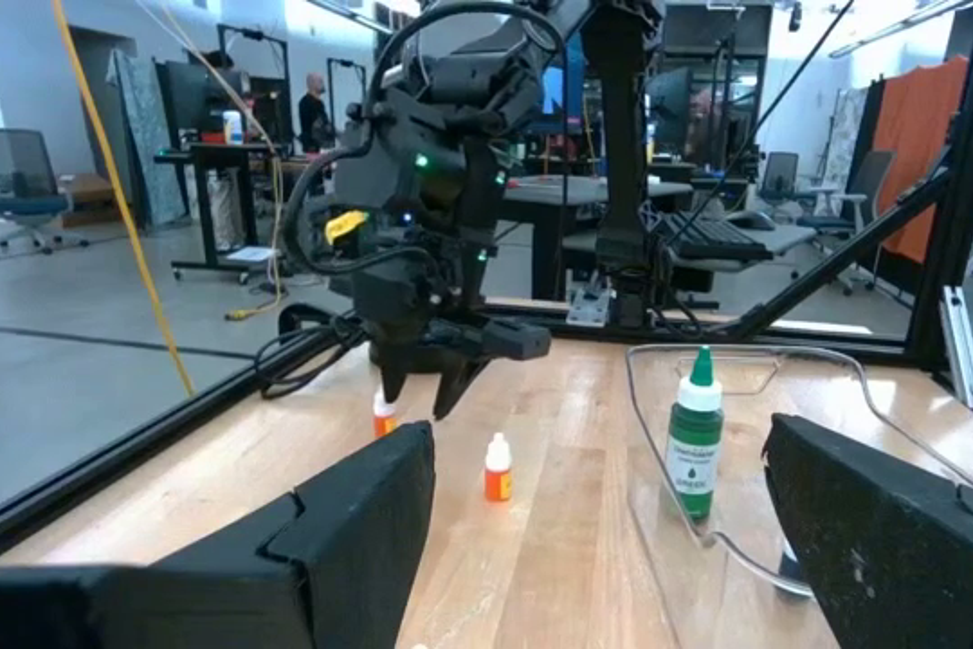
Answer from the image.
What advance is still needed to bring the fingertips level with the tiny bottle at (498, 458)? 27.6 centimeters
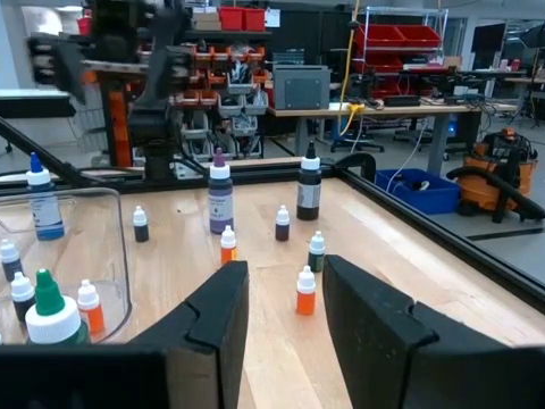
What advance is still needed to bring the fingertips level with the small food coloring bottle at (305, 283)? 20.8 centimeters
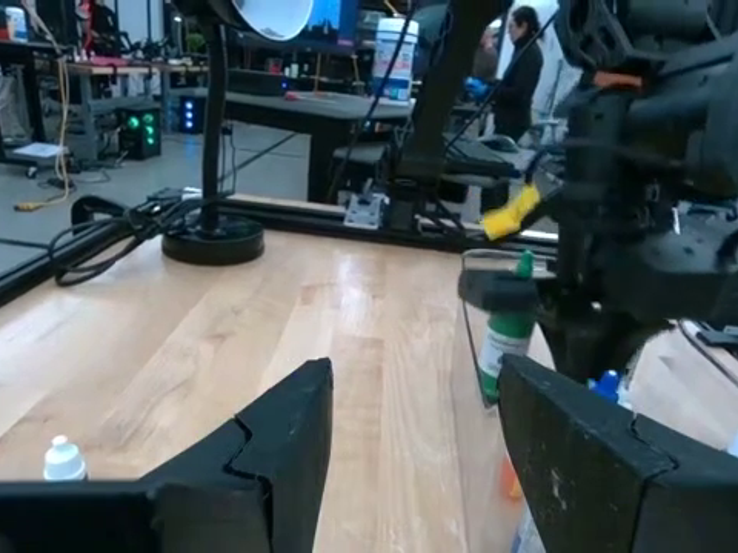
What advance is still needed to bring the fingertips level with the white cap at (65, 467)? 10.2 centimeters
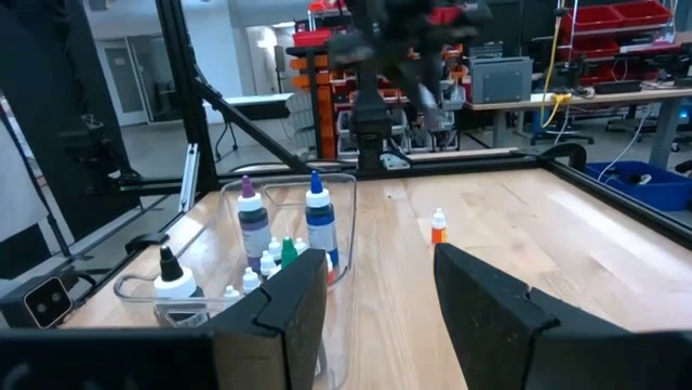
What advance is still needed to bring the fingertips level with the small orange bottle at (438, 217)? 33.6 centimeters
